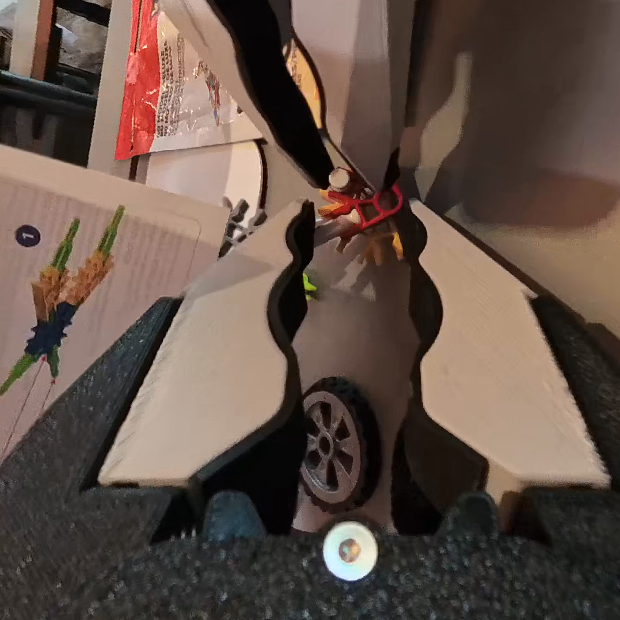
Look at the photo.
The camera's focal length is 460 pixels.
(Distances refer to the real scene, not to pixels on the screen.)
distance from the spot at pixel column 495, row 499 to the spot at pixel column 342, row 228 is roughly 9 cm
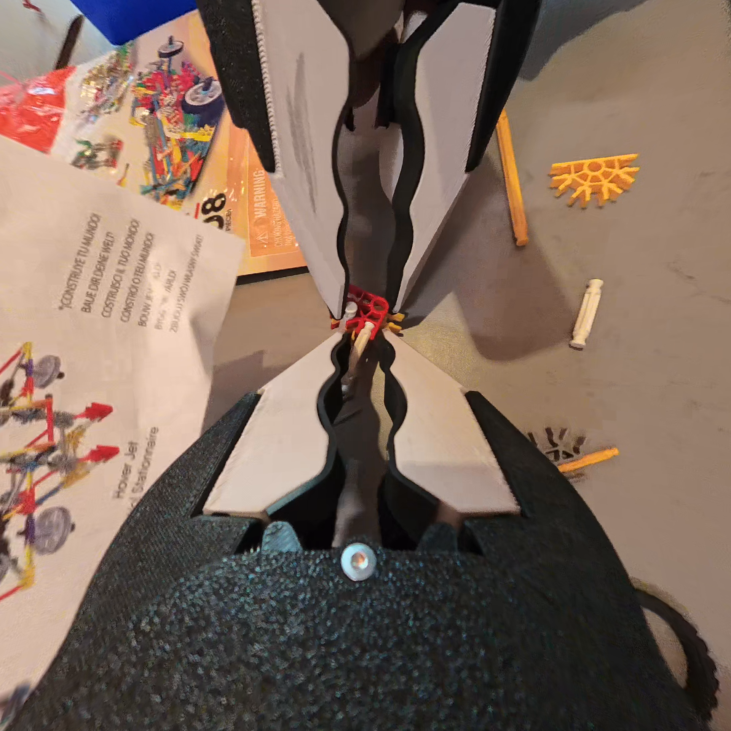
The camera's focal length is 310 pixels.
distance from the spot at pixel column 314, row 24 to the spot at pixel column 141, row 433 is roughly 11 cm
